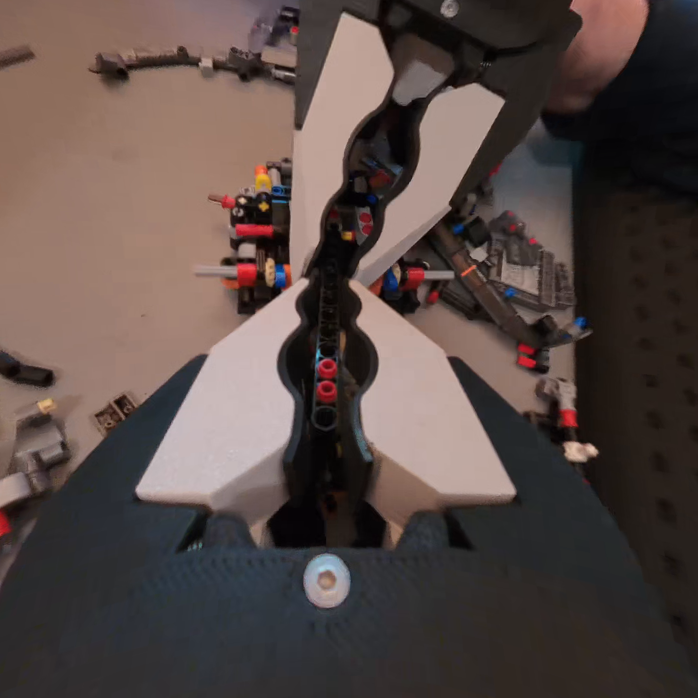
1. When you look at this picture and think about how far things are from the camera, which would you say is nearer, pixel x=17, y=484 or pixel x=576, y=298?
Pixel x=17, y=484.
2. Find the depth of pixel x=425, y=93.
0.155 meters.
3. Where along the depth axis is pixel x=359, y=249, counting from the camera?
0.158 meters.
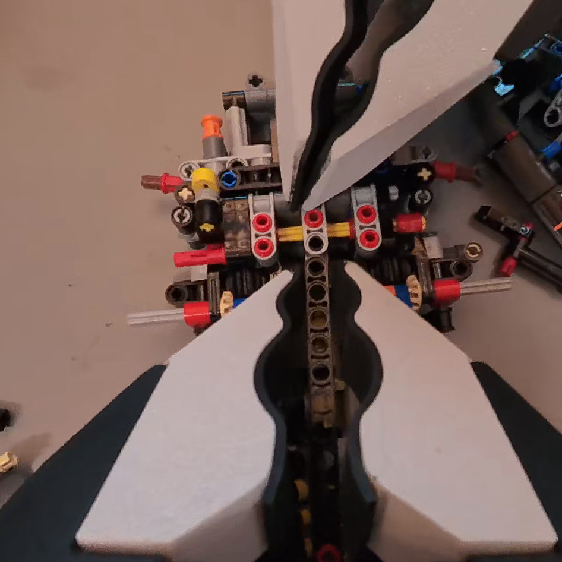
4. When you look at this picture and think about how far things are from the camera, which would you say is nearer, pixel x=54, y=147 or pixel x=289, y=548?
Pixel x=289, y=548.
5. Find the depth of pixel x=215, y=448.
0.076 meters.
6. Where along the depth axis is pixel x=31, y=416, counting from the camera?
0.169 meters.
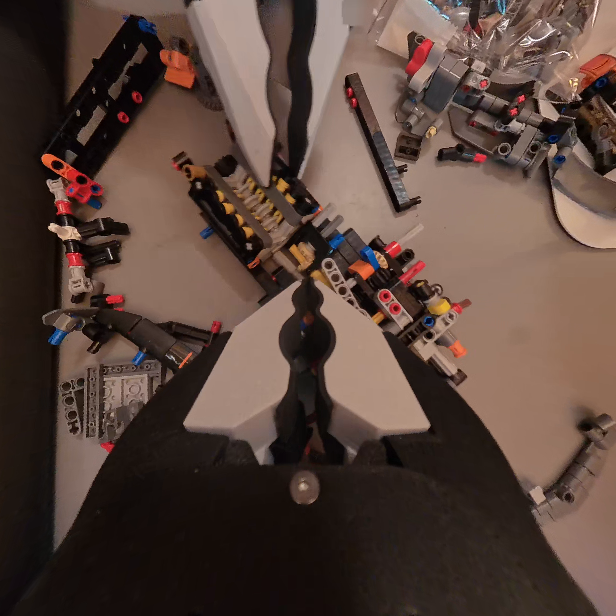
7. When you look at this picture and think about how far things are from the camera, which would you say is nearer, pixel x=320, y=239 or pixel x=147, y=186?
Pixel x=320, y=239.
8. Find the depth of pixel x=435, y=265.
0.173 meters.
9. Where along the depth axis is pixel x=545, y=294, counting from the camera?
0.174 meters.
